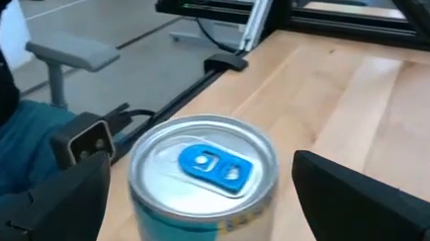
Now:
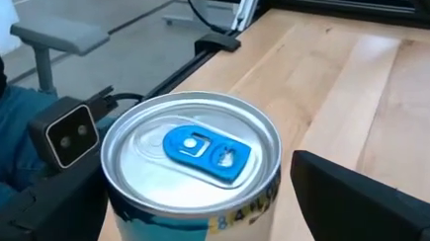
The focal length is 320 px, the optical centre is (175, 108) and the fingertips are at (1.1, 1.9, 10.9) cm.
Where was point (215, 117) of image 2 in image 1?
[223, 136]
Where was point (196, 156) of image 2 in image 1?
[206, 171]
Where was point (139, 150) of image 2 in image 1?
[158, 165]
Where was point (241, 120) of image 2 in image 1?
[245, 140]
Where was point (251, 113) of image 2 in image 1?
[254, 134]
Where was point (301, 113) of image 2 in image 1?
[305, 130]
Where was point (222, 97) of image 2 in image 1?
[229, 119]
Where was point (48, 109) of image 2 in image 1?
[69, 124]
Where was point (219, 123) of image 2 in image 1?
[226, 143]
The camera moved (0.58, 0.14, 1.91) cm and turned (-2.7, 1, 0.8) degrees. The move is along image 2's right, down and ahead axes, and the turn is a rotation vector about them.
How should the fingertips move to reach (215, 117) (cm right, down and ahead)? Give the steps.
Match in image 1: (223, 136)
Lens distortion: small
Without the rotation = (223, 136) rotated by (2.7, -1, -0.8) degrees = (217, 120)
Shift in y = 120 - 117 = 3 px, too small to triangulate
Estimated depth ≈ 10.4 cm
Right of the camera = (x - centre x) × depth / focal length = (215 - 175) × 10.4 / 320 = 1.3 cm
Down from the camera = (y - centre y) × depth / focal length = (117 - 108) × 10.4 / 320 = 0.3 cm
From the fingertips = (right, down, depth) - fingertips = (1.3, 0.3, 10.4) - (1.1, 1.9, 10.9) = (0.2, -1.6, -0.5) cm
Would closing now pinch that exact spot? maybe
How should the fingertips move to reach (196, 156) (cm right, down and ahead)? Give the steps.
Match in image 1: (206, 171)
Lens distortion: small
Without the rotation = (206, 171) rotated by (2.7, -1, -0.8) degrees = (201, 155)
Shift in x = 201 - 196 = 5 px, too small to triangulate
Estimated depth ≈ 9.0 cm
Right of the camera = (x - centre x) × depth / focal length = (196 - 175) × 9.0 / 320 = 0.6 cm
Down from the camera = (y - centre y) × depth / focal length = (156 - 108) × 9.0 / 320 = 1.4 cm
From the fingertips = (right, down, depth) - fingertips = (0.6, 1.4, 9.0) - (1.1, 1.9, 10.9) = (-0.5, -0.5, -1.9) cm
Would closing now pinch that exact spot? maybe
